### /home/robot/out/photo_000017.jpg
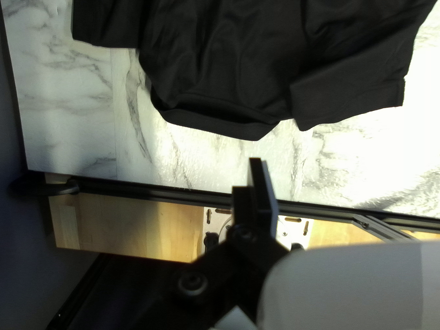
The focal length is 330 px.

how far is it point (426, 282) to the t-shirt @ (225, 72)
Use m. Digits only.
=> 0.437
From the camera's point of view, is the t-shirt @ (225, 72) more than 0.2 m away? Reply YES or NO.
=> YES
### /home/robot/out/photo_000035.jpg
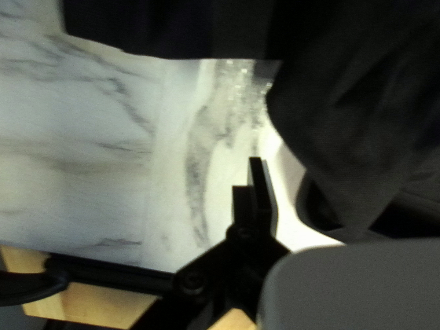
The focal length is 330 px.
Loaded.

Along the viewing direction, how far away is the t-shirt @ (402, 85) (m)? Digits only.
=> 0.139
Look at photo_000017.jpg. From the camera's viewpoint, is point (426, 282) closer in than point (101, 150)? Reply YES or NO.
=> YES
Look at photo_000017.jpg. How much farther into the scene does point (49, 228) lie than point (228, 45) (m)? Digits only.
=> 0.229
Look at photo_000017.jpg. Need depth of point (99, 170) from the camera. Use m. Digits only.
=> 0.561
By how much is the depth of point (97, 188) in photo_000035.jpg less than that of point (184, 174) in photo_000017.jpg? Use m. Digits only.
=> 0.306
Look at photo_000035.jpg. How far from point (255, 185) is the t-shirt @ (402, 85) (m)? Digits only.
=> 0.078
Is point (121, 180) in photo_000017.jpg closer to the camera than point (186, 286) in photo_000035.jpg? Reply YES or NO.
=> NO
